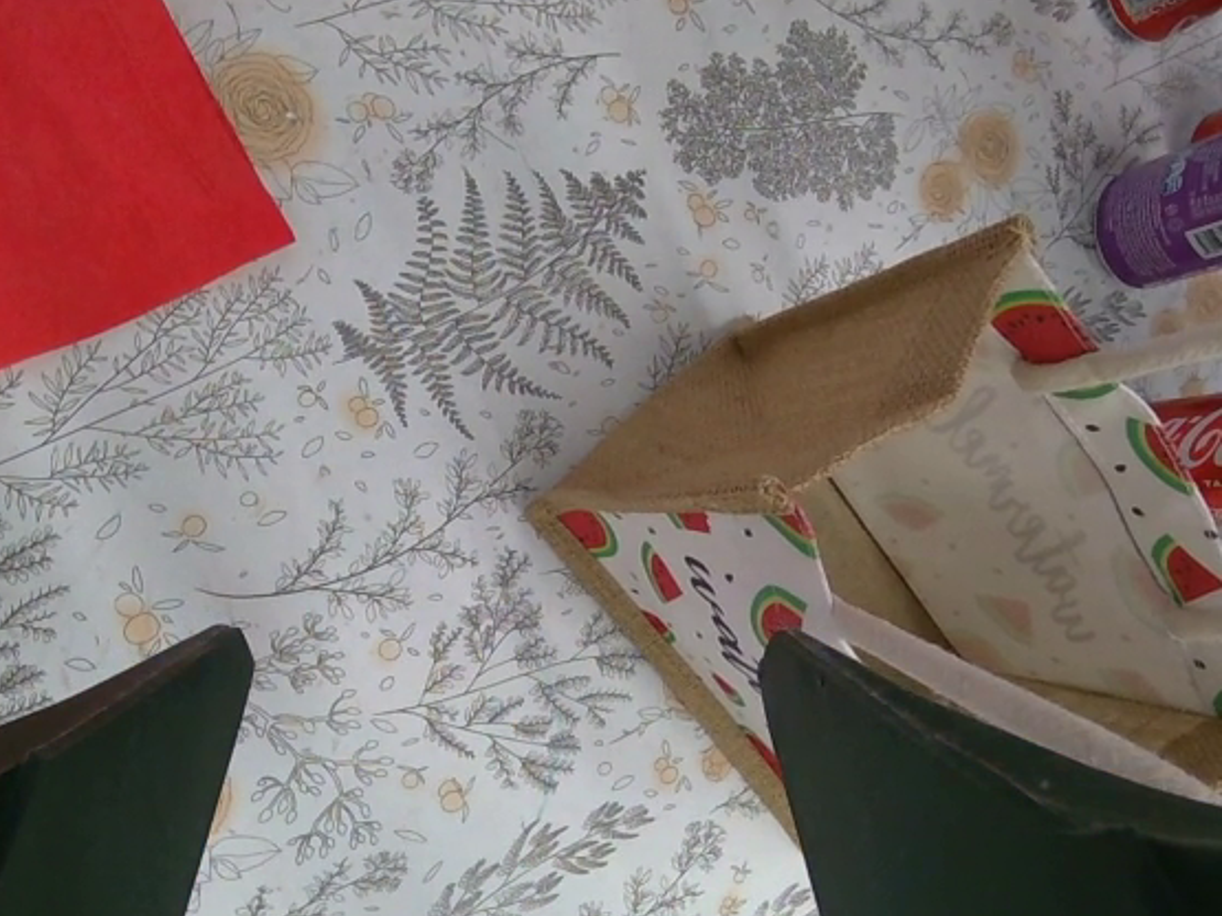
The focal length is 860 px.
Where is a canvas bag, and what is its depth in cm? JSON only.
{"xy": [716, 520], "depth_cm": 24.9}
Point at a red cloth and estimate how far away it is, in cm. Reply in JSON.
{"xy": [36, 175], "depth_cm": 29.1}
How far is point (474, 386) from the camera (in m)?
0.357
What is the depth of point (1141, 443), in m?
0.283
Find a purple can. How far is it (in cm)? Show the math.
Location: (1161, 212)
Endpoints: (1158, 159), (1158, 282)
Size in the image = 282 - 159 = 123 px
Real size ~ 6.2 cm
Distance from the camera = focal length * real size / size in the image = 860 * 6.2 / 123 = 43.3 cm
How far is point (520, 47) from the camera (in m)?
0.362
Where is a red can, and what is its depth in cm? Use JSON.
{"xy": [1190, 421], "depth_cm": 40.4}
